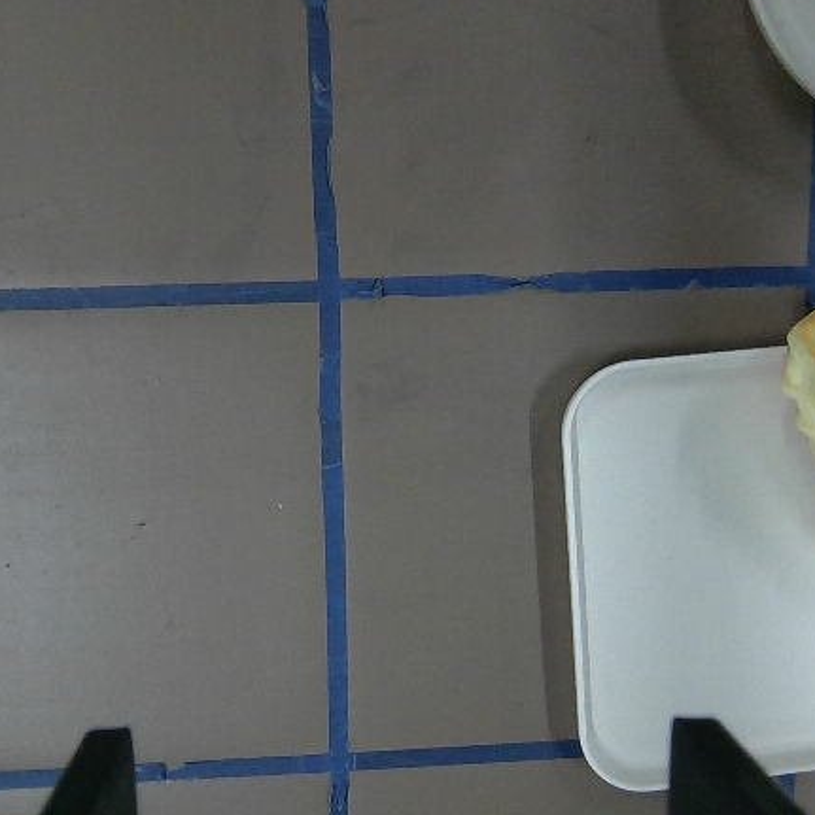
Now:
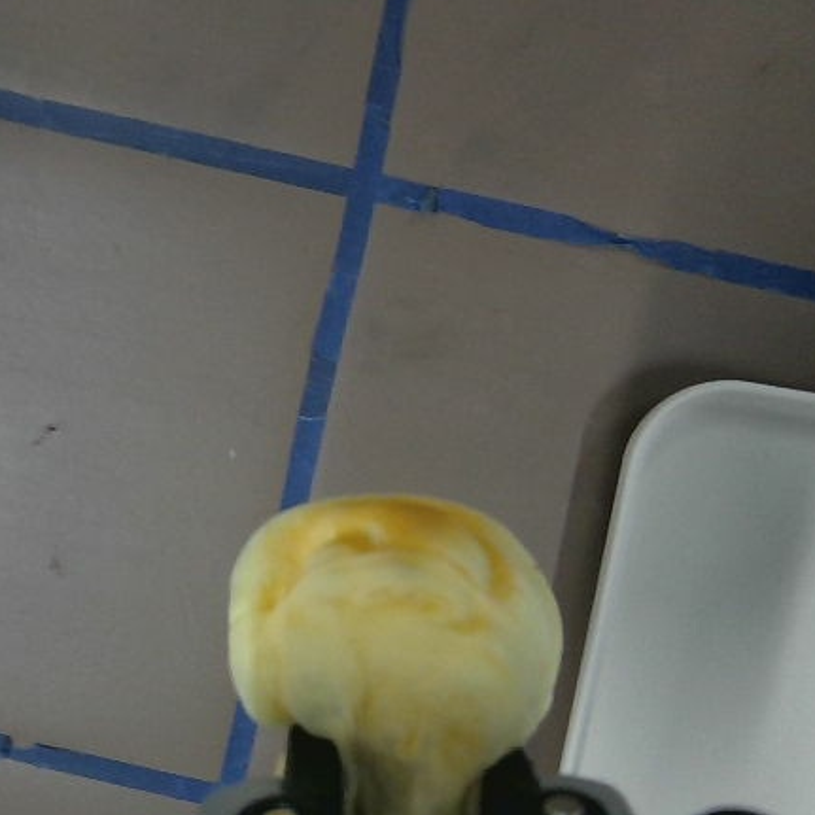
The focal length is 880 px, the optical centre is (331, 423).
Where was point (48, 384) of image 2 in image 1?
[132, 492]
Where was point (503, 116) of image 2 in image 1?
[415, 217]
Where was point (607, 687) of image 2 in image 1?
[594, 601]
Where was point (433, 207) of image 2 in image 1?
[382, 292]
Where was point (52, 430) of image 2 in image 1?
[142, 525]
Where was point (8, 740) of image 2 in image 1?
[163, 766]
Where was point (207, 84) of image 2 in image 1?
[196, 246]
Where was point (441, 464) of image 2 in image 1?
[434, 473]
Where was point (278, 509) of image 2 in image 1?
[324, 538]
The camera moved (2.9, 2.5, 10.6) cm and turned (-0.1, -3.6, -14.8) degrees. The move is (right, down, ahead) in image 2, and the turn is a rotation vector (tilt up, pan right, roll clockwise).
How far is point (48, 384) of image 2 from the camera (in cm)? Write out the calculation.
In image 1: (132, 492)
Lens distortion: small
With the camera's turn undone = (132, 492) rotated by (0.1, 3.6, 14.8) degrees = (178, 444)
Parallax in x = 178 − 48 = 130 px
Pixels from centre = 178 − 331 = -153 px
Depth = (focal length × move right − pixels from centre × move ahead) / parallax = (880 × 2.9 − (-153) × 10.6) / 130 = (2552 − (-1621.8)) / 130 = 4173.8 / 130 = 32.1 cm
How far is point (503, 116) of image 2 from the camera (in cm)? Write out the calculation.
In image 1: (415, 217)
Lens distortion: small
With the camera's turn undone = (415, 217) rotated by (0.1, 3.6, 14.8) degrees = (521, 249)
Parallax in y = 249 − 116 = 133 px
Pixels from centre = 249 − 423 = -174 px
Depth = (focal length × move down − pixels from centre × move ahead) / parallax = (880 × 2.5 − (-174) × 10.6) / 133 = (2200 − (-1844.4)) / 133 = 4044.4 / 133 = 30.4 cm
